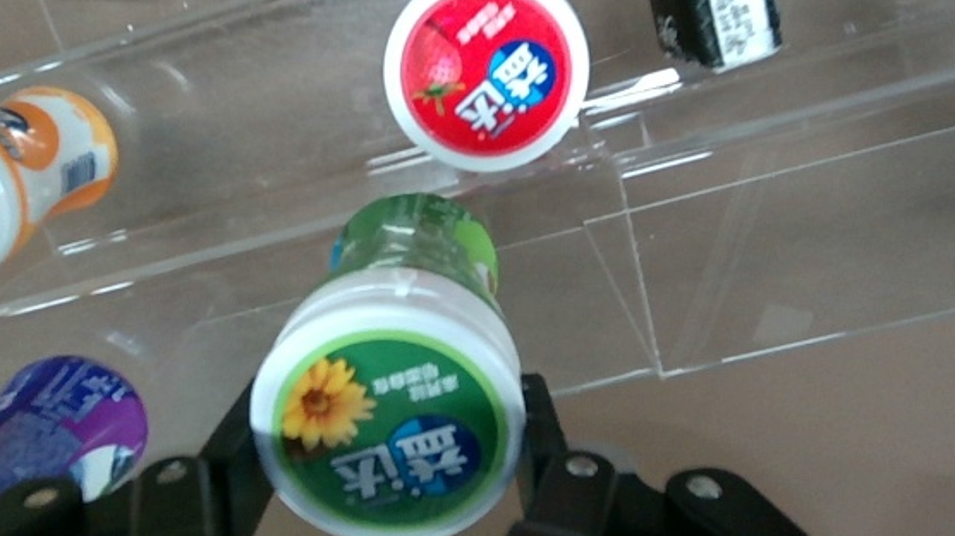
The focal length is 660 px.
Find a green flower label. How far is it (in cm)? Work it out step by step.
Location: (392, 438)
Edge pixels: (277, 438), (505, 424)
Span in pixels = sqrt((505 - 277)^2 + (438 - 424)^2) = 228 px
Real span: about 4.4 cm
Depth = focal length * real span / span in pixels = 660 * 4.4 / 228 = 12.7 cm
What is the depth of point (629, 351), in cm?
22.2
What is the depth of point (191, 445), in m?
0.232
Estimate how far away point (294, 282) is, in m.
0.219
